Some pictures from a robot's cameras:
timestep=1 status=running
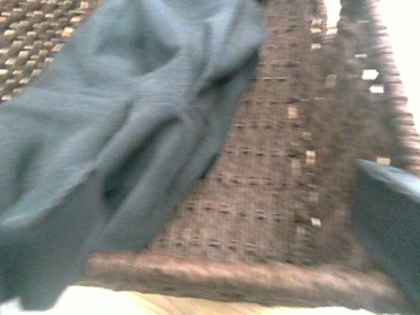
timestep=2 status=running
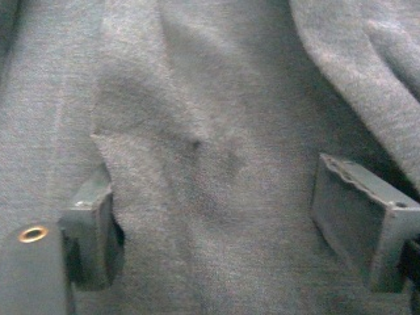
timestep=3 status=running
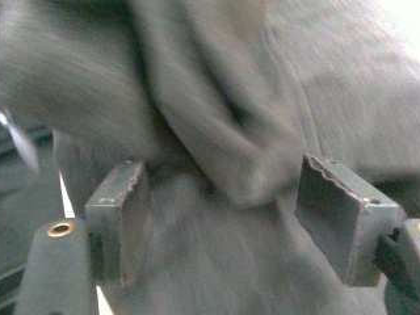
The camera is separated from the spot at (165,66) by 9.7 centimeters.
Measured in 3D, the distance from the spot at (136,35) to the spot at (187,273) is 9.7 centimeters.
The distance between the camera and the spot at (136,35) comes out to 10.3 centimeters.
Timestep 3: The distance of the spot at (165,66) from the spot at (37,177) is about 17.9 centimeters.
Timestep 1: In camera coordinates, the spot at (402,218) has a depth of 7.4 centimeters.
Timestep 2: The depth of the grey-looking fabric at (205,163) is 10.7 centimeters.
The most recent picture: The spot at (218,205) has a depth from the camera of 13.8 centimeters.
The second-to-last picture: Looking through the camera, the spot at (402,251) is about 6.9 centimeters away.
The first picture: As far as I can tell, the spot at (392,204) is 7.6 centimeters from the camera.
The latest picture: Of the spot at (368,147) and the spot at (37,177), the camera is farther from the spot at (37,177).
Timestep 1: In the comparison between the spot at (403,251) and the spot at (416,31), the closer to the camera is the spot at (403,251).
